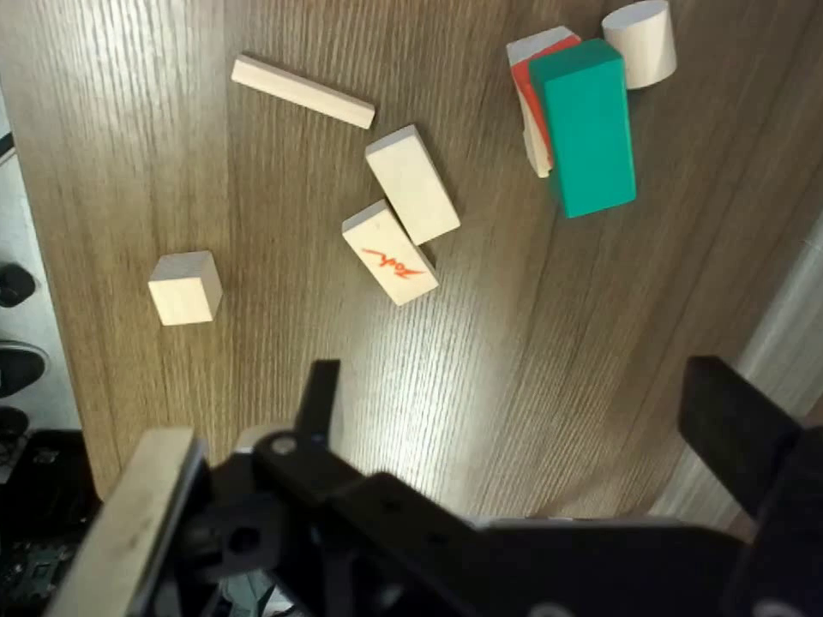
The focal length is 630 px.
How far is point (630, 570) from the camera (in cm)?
8.7
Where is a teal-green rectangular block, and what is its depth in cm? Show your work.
Position in the image: (594, 137)
Opposite edges: (572, 47), (604, 208)
Size in pixels = sqrt((604 - 572)**2 + (208 - 47)**2) = 164 px
Physical size ~ 6.5 cm
Depth = focal length * physical size / size in pixels = 630 * 6.5 / 164 = 25.0 cm
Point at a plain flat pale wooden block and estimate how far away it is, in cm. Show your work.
Position in the image: (413, 187)
Opposite edges: (387, 136), (437, 236)
Size in pixels = sqrt((437 - 387)**2 + (236 - 136)**2) = 112 px
Physical size ~ 6.3 cm
Depth = focal length * physical size / size in pixels = 630 * 6.3 / 112 = 35.4 cm
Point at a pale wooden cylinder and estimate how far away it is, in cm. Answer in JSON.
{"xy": [641, 48], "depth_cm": 28.7}
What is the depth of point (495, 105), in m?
0.329
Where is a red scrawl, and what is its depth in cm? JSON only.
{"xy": [386, 260], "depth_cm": 36.3}
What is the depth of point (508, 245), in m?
0.382
